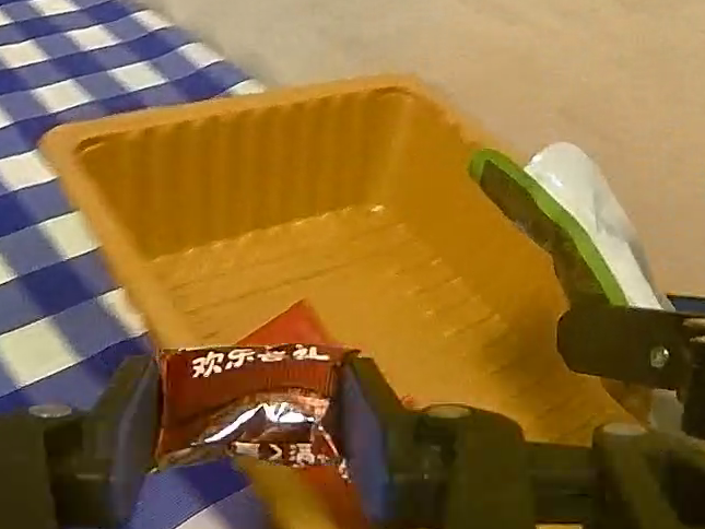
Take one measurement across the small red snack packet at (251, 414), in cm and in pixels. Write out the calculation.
Real size ≈ 2.1 cm
Endpoints: (251, 347), (252, 457)
Size in the image = √((252 − 251)² + (457 − 347)²) = 110 px
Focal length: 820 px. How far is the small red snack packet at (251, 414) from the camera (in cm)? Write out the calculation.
Distance from the camera = focal length × real size ÷ size in the image = 820 × 2.1 ÷ 110 = 15.7 cm
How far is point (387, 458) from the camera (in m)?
0.101
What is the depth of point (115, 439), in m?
0.107
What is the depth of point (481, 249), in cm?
39.4
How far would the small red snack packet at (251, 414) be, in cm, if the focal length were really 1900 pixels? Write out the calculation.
Distance from the camera = focal length × real size ÷ size in the image = 1900 × 2.1 ÷ 110 = 36.3 cm
